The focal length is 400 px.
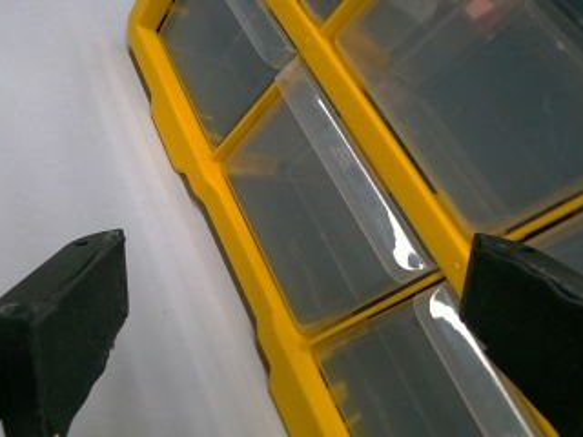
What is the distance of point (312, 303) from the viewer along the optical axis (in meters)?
0.20

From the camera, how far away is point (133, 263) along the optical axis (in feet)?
0.63

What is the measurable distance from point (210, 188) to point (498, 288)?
0.565ft

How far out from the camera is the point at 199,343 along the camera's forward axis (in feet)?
0.63

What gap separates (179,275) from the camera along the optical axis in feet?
0.68

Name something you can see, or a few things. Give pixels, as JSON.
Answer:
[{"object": "clear bottom drawer", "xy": [316, 246]}]

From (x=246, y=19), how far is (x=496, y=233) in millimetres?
159

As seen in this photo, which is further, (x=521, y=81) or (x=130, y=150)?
(x=130, y=150)

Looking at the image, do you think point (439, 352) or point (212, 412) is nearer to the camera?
point (439, 352)

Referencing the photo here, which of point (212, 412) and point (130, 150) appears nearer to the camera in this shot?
point (212, 412)

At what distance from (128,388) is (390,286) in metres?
0.12

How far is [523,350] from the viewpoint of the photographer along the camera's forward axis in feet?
0.27

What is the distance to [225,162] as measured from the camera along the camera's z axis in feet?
0.79

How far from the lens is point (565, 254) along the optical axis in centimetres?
13.8

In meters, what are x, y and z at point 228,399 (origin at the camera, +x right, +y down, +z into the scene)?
(-0.030, 0.086, 0.186)

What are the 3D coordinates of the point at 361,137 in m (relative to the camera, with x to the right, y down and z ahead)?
(0.030, -0.035, 0.176)

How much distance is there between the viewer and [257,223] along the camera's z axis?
22.2 centimetres

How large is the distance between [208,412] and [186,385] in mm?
16
